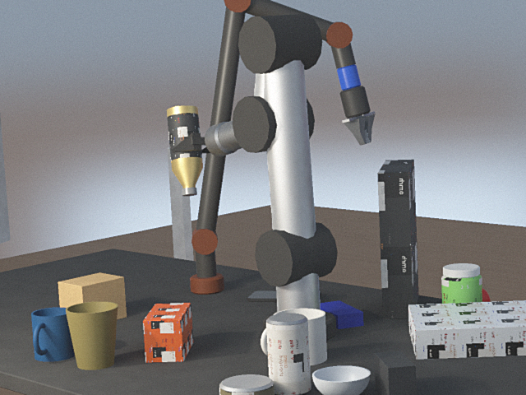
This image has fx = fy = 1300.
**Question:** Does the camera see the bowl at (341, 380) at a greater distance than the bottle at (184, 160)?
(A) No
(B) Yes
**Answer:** A

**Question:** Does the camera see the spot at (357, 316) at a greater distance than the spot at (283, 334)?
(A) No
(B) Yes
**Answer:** B

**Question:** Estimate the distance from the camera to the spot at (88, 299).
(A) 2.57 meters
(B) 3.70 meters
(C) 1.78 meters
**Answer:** A

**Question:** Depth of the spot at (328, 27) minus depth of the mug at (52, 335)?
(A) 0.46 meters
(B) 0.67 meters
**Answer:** A

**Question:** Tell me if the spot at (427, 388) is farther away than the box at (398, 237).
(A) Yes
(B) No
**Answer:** B

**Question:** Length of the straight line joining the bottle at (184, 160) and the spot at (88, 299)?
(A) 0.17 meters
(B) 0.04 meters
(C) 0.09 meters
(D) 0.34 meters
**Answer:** D

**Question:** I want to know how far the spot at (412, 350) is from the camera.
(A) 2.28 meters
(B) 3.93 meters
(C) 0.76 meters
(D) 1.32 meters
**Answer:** A

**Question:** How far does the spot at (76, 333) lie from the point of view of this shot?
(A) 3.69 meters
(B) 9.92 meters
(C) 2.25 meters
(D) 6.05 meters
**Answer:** C

